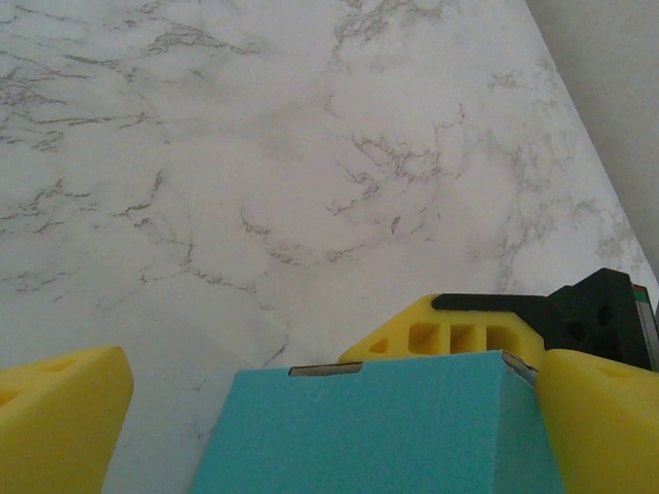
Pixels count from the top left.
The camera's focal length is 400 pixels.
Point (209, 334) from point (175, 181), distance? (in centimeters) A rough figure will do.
7 cm
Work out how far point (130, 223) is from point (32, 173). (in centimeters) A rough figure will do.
4 cm
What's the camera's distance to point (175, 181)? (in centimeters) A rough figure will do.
19 cm
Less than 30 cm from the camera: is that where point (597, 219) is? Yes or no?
No
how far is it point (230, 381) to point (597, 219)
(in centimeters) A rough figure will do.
49 cm
